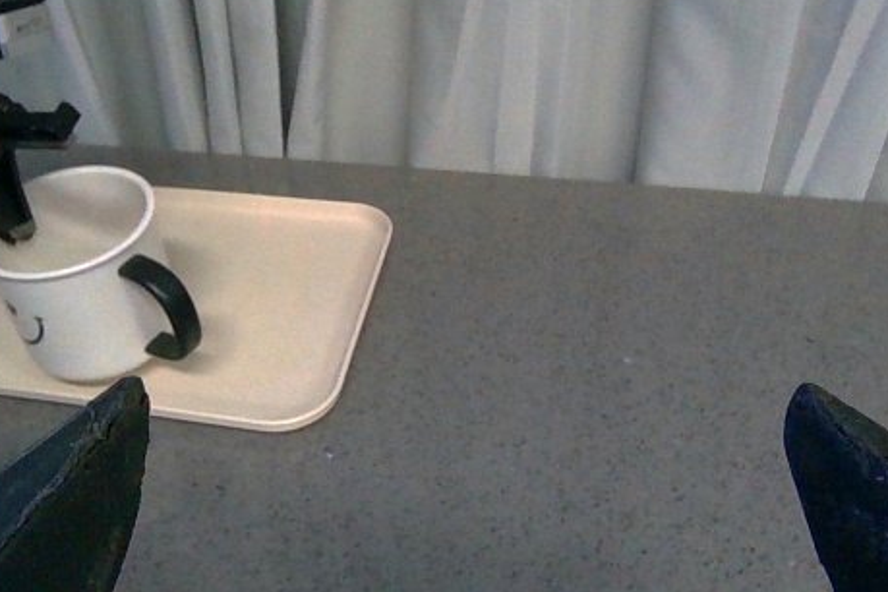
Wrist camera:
how far from the mug are the gripper tips right now Answer: 351 mm
